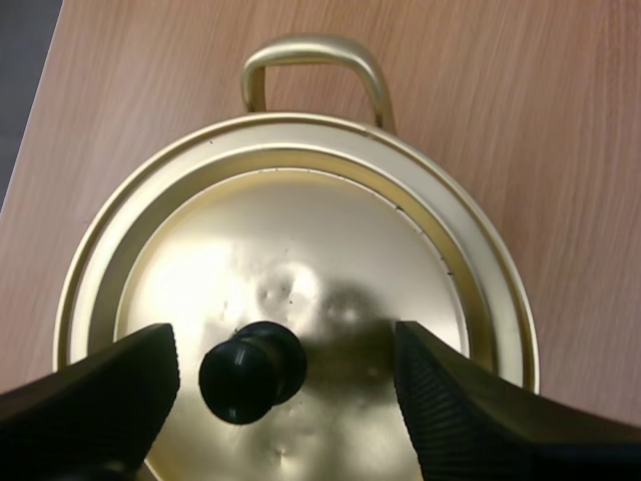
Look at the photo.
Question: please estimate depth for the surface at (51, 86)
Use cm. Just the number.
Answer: 26.3

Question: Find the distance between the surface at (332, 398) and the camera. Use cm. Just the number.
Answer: 12.8

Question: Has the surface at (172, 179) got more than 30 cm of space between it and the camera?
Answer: No

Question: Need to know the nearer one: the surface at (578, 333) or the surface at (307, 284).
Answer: surface at (307, 284)

